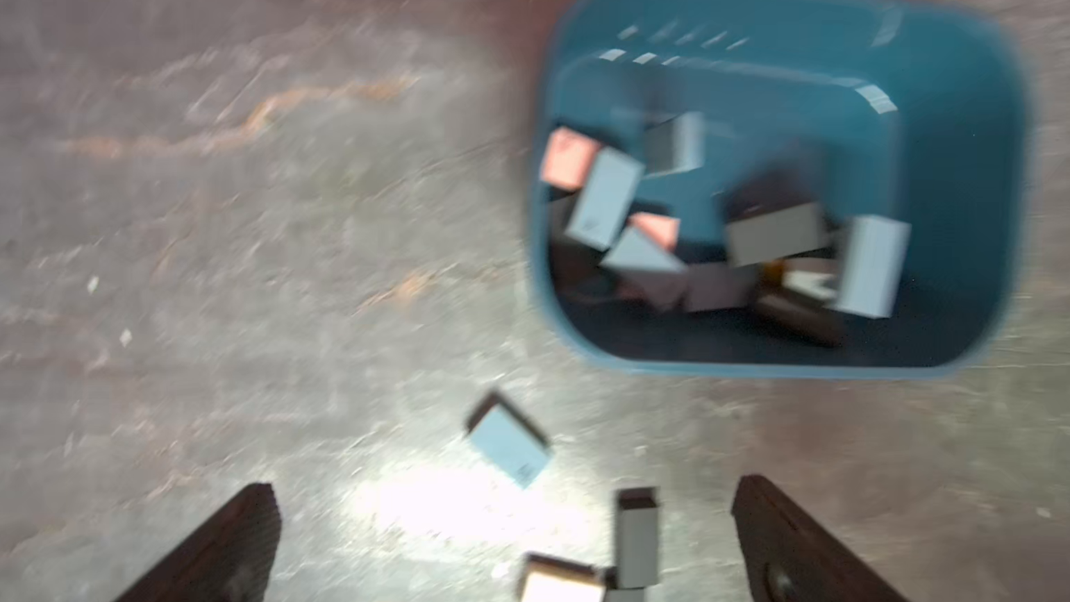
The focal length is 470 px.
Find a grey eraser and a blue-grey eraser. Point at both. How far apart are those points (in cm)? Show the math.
Grey eraser: pixel (781, 233), depth ≈ 24.9 cm
Blue-grey eraser: pixel (503, 439), depth ≈ 25.7 cm
Offset across the image ≈ 18.2 cm
Depth offset = 25.7 − 24.9 = 0.8 cm
Straight-line distance = √(offset across the image² + depth offset²) = √(18.2² + 0.8²) = 18.2 cm
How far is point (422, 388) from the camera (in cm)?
25.9
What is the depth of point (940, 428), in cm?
30.4
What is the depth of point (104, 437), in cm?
23.9
